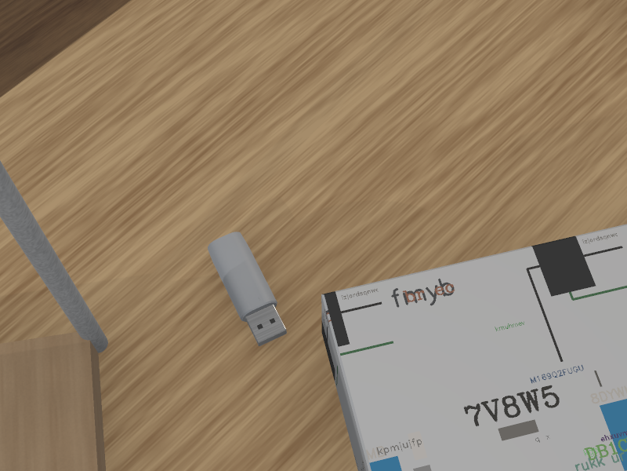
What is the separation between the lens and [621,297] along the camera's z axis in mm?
335

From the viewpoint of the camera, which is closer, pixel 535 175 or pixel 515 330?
pixel 515 330

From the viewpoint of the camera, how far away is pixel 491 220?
1.292 feet

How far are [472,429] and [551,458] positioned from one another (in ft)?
0.087

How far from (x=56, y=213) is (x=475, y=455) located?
0.199 m

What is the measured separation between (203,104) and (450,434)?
18.7 centimetres

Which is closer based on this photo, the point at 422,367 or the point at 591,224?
the point at 422,367

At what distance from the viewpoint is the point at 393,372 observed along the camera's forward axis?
32.4 cm

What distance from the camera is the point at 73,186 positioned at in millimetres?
403

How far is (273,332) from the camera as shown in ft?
1.198

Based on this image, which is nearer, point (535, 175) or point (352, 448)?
point (352, 448)

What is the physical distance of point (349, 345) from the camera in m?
0.328

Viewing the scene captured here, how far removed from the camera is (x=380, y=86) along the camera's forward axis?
0.423 meters

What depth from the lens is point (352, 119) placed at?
1.364ft

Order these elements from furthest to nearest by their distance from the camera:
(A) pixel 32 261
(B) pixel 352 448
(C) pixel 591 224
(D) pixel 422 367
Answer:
(C) pixel 591 224, (B) pixel 352 448, (D) pixel 422 367, (A) pixel 32 261

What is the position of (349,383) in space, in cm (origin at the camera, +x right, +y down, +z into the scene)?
(1.2, 5.0, 32.2)

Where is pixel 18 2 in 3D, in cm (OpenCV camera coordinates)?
(-47.2, -37.1, 152.5)

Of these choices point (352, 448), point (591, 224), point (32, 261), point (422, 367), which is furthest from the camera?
point (591, 224)

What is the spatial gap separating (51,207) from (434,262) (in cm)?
16.1

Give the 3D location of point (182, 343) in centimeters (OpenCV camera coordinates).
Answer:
(-5.1, 4.2, 37.2)

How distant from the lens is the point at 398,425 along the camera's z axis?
0.316m

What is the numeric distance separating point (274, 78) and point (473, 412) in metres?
0.182
